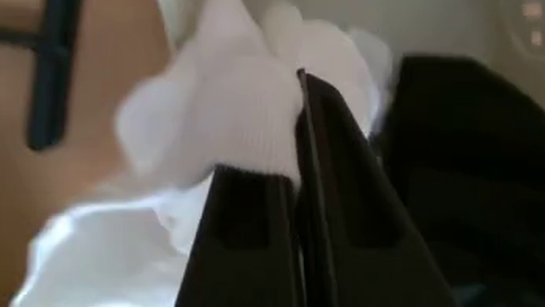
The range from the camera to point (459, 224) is 30.9 cm.
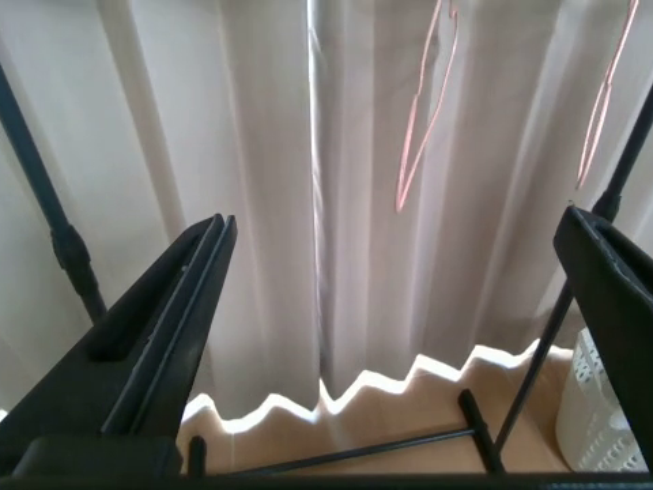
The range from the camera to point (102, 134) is 72.1 cm.
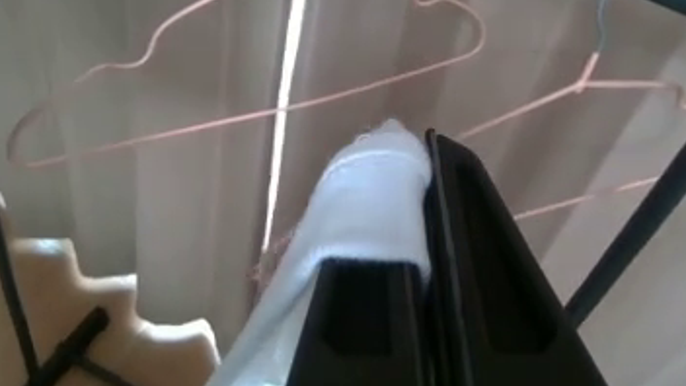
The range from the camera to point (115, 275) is 148.6 cm.
